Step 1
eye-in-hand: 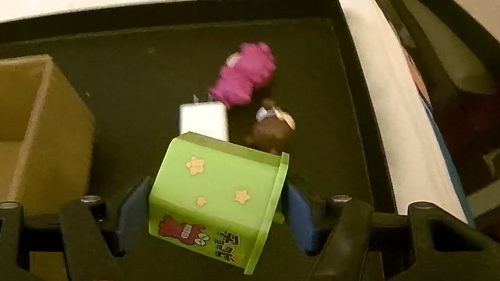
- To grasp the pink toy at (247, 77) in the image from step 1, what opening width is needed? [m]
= 0.037
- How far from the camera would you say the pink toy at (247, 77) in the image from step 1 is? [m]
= 0.312
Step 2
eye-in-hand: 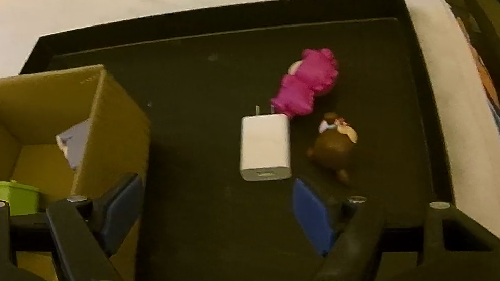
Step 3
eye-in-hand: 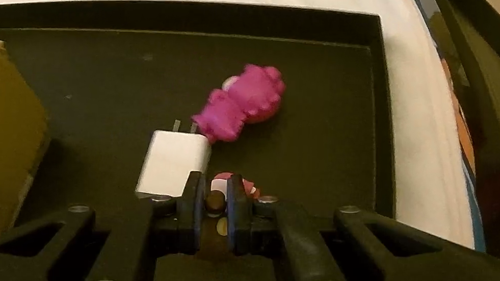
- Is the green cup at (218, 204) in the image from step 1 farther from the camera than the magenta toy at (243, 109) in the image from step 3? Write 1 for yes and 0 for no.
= 0
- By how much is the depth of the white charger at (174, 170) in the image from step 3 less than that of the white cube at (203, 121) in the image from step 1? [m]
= 0.069
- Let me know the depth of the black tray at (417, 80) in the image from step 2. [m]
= 0.291
